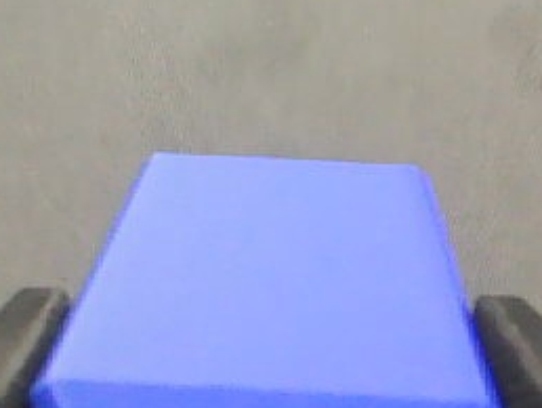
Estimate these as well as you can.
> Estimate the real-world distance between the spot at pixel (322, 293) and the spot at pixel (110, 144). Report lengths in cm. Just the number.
29.5
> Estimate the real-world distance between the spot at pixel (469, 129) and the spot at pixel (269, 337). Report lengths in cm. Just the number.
31.4
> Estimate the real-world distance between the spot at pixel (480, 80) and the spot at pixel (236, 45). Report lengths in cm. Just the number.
10.0
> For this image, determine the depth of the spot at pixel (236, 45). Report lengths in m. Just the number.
0.424
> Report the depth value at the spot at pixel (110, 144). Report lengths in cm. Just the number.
39.8
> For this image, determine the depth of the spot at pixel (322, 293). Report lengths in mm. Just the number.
113
